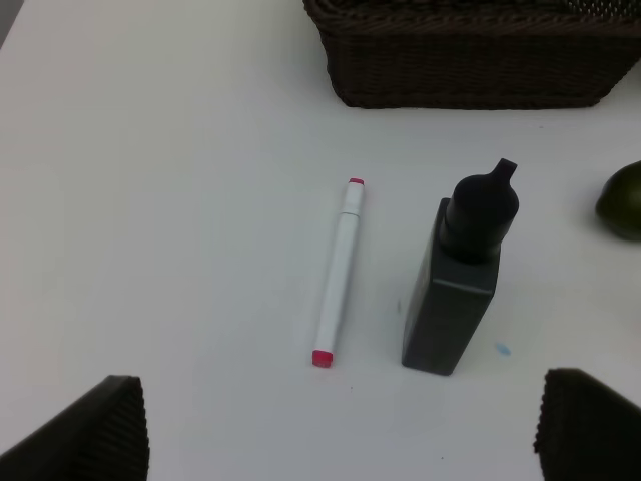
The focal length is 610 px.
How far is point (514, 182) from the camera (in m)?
0.492
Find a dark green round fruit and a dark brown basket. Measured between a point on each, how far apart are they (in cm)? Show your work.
Dark green round fruit: at (619, 202), depth ≈ 44.1 cm
Dark brown basket: at (455, 54), depth ≈ 47.6 cm
Offset across the image ≈ 16.1 cm
Depth offset = 47.6 - 44.1 = 3.5 cm
Straight-line distance = √(offset across the image² + depth offset²) = √(16.1² + 3.5²) = 16.5 cm
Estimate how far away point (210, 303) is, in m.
0.413
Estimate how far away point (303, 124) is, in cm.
51.9
